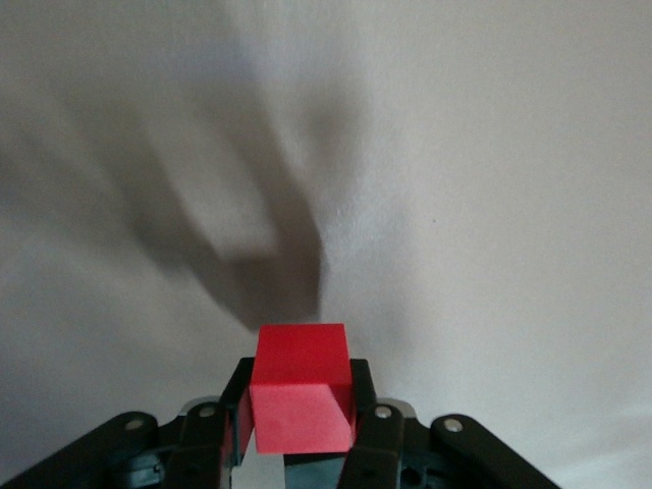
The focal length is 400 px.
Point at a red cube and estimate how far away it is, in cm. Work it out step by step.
Position in the image: (300, 387)
Opposite edges: (299, 324), (304, 453)
Span in the image = √((304 − 299)² + (453 − 324)²) = 129 px
Real span ≈ 4.8 cm
Distance from the camera = focal length × real span ÷ span in the image = 400 × 4.8 ÷ 129 = 14.9 cm
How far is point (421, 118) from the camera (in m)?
0.145
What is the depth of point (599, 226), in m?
0.190
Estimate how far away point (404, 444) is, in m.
0.108
